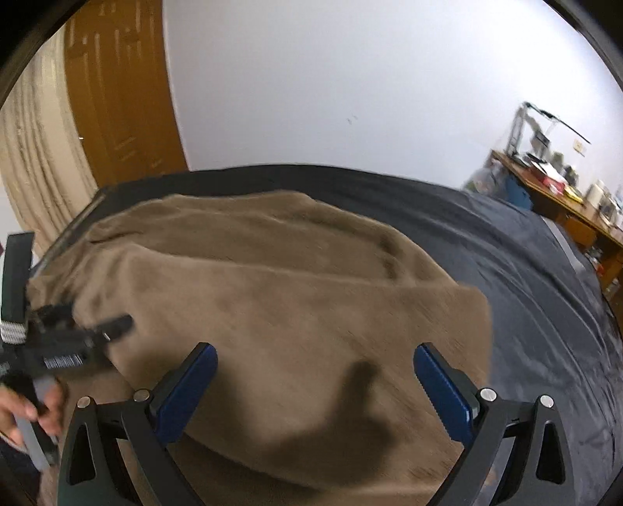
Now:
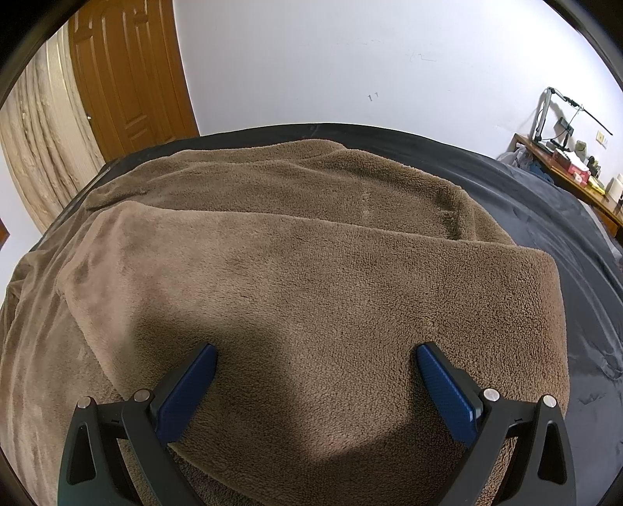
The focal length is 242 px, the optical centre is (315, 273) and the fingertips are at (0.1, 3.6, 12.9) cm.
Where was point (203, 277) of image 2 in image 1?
[198, 312]
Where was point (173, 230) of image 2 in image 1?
[173, 274]
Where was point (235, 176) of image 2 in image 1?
[219, 225]
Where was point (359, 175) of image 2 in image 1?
[319, 225]
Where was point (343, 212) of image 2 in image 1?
[304, 259]
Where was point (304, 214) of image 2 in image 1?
[274, 262]
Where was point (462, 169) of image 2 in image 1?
[417, 206]
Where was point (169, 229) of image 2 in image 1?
[171, 273]
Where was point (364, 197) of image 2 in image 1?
[322, 245]
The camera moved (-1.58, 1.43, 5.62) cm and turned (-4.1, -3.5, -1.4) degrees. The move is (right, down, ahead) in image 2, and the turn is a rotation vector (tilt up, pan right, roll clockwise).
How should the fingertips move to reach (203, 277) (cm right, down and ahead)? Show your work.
Match in image 1: (198, 312)
Lens distortion: too large to triangulate
Depth ≈ 11.8 cm
Right of the camera ≈ -5.9 cm
Down from the camera ≈ 0.2 cm
Offset = (right, down, depth) - fingertips = (-5.9, 0.2, 11.8) - (0.1, 3.6, 12.9) = (-6.0, -3.4, -1.1) cm
Is that point where the fingertips would close? no
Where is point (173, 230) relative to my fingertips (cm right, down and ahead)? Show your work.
Match in image 1: (173, 274)
Lens distortion: too large to triangulate
Depth ≈ 13.8 cm
Right of the camera ≈ -9.4 cm
Down from the camera ≈ -2.9 cm
Offset = (right, down, depth) - fingertips = (-9.4, -2.9, 13.8) - (0.1, 3.6, 12.9) = (-9.5, -6.5, 0.9) cm
Is that point where the fingertips would close? no
